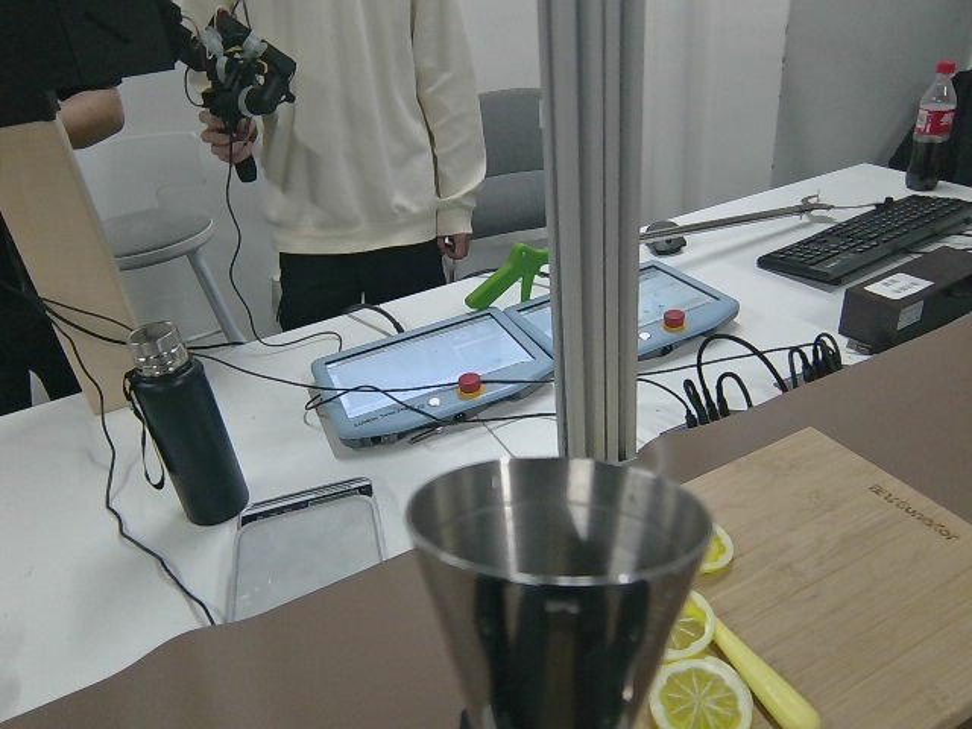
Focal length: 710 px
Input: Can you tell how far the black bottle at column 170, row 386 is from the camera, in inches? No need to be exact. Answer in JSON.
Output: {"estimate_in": 27}
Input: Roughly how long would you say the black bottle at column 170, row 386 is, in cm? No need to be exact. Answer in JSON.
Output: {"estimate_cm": 23}
